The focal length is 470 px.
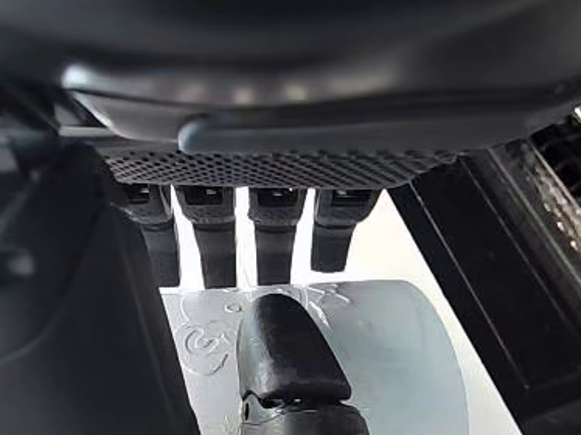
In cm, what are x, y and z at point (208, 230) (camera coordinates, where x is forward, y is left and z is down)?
(14.2, 2.5, 0.4)

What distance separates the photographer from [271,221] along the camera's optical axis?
0.460 ft

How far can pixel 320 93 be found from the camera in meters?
0.059

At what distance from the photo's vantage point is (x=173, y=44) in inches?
2.00

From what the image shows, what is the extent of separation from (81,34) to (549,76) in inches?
2.14

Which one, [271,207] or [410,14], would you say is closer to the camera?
[410,14]

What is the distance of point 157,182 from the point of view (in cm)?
9.2

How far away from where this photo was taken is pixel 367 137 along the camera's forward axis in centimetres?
6.6

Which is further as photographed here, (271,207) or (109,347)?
(271,207)

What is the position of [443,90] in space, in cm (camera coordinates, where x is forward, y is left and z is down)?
(6.0, -1.9, -1.5)

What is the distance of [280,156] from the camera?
3.21 inches

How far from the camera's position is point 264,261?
15.2 cm

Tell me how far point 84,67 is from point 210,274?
0.344 ft

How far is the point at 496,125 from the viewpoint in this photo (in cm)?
6.5

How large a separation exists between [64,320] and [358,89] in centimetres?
4.4

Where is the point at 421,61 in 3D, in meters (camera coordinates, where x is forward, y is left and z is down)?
(0.056, -0.015, -0.018)

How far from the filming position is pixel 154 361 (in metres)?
0.063

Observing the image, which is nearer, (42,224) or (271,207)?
(42,224)
